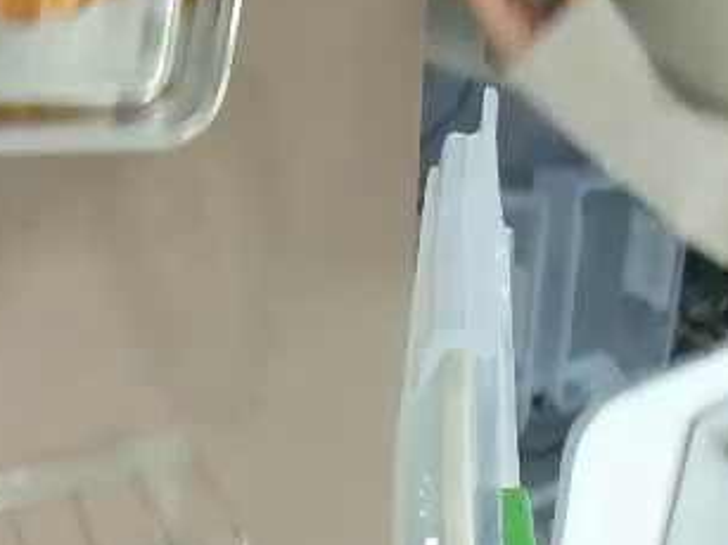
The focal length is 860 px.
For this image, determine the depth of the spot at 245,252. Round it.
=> I'd say 0.46 metres.
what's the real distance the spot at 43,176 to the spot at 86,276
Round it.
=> Straight line: 0.06 metres.
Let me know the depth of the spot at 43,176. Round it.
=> It's 0.40 metres away.
